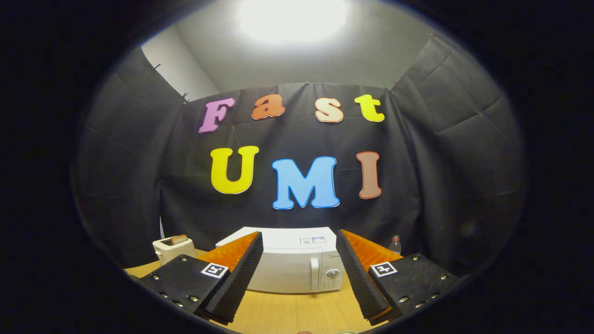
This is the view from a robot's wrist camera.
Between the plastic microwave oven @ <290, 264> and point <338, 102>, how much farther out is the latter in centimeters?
53.7 centimeters

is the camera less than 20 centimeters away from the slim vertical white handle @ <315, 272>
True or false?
False

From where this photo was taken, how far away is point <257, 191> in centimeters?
79.1 centimeters

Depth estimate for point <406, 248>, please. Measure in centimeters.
61.9 centimeters

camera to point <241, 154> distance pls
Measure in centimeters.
83.3 centimeters

